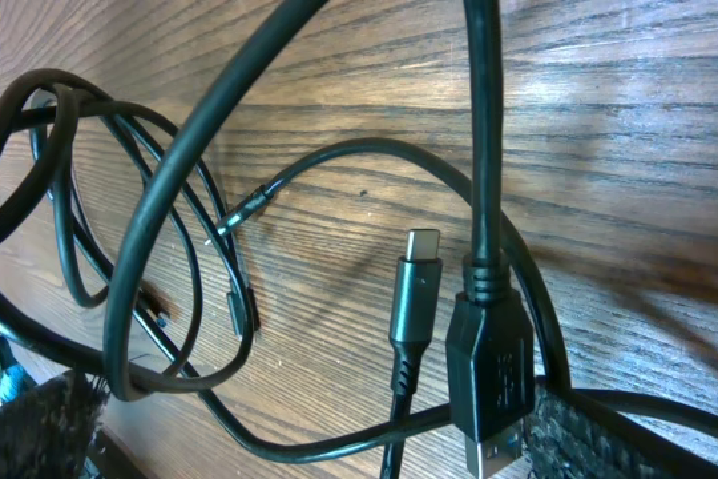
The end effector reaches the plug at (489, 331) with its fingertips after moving 0.033 meters right, 0.020 meters up and 0.004 meters back.
